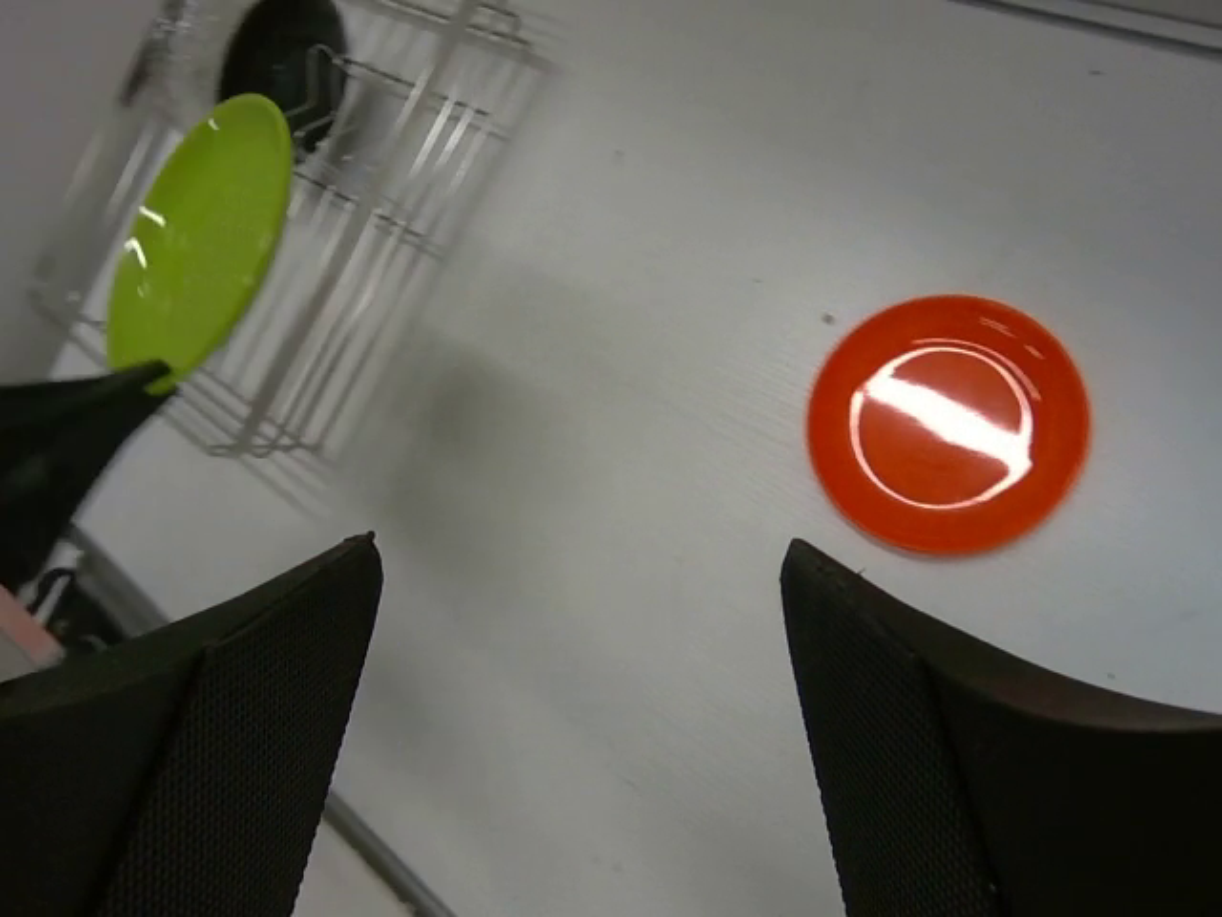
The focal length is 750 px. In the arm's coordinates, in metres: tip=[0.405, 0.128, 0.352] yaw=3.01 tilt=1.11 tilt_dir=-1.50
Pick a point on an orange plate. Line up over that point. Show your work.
Orange plate: at (948, 421)
Where the gripper would land: (812, 589)
Gap right in the picture ≈ 0.083 m
Gap up in the picture ≈ 0.097 m
Picture right, in the arm's axes = (cos(yaw), sin(yaw)) = (cos(3.01), sin(3.01)) = (-0.991, 0.131)
Picture up, in the arm's axes = (-sin(yaw), cos(yaw)) = (-0.131, -0.991)
Move = gap right × picture right + gap up × picture up = 0.083 × (-0.991, 0.131) + 0.097 × (-0.131, -0.991) = (-0.095, -0.085) m
Goal = tip + move = (0.405, 0.128) + (-0.095, -0.085) = (0.310, 0.043) m
Length of the move = √((-0.095)² + (-0.085)²) = 0.127 m
Lined up to begin with (within 0.02 m)? 0.127 ≥ 0.02, so no
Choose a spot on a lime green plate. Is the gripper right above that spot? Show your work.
Lime green plate: at (201, 243)
Where the gripper would land: (812, 589)
Gap right in the picture ≈ -0.255 m
Gap up in the picture ≈ 0.163 m
Picture right, in the arm's axes = (cos(yaw), sin(yaw)) = (cos(3.01), sin(3.01)) = (-0.991, 0.131)
Picture up, in the arm's axes = (-sin(yaw), cos(yaw)) = (-0.131, -0.991)
Move = gap right × picture right + gap up × picture up = -0.255 × (-0.991, 0.131) + 0.163 × (-0.131, -0.991) = (0.231, -0.195) m
Goal = tip + move = (0.405, 0.128) + (0.231, -0.195) = (0.636, -0.067) m
Length of the move = √(0.231² + (-0.195)²) = 0.302 m
Lined up (within 0.02 m)? 0.302 ≥ 0.02, so no
